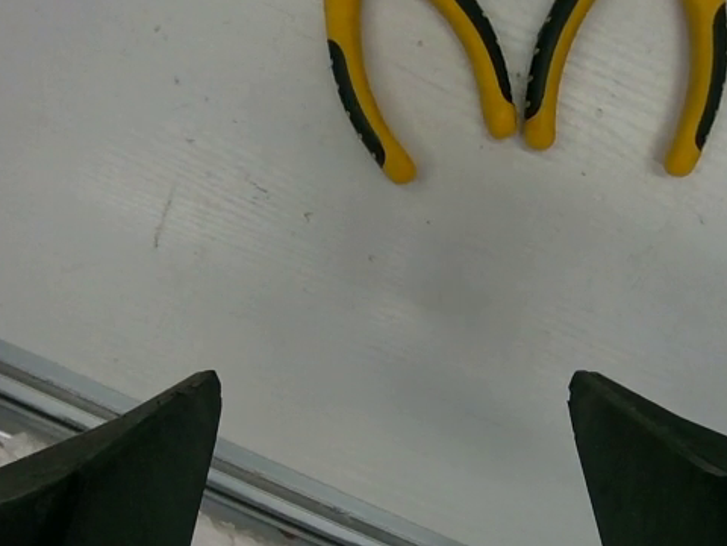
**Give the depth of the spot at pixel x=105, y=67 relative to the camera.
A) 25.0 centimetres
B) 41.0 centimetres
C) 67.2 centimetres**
A) 25.0 centimetres

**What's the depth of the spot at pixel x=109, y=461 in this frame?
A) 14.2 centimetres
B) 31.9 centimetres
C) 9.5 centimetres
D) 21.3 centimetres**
C) 9.5 centimetres

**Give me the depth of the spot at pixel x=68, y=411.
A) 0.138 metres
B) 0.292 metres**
B) 0.292 metres

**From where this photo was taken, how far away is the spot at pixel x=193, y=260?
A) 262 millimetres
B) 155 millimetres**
A) 262 millimetres

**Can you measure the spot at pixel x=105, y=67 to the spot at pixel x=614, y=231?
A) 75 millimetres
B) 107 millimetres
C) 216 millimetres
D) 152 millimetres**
C) 216 millimetres

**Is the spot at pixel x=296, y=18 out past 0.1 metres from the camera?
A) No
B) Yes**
B) Yes

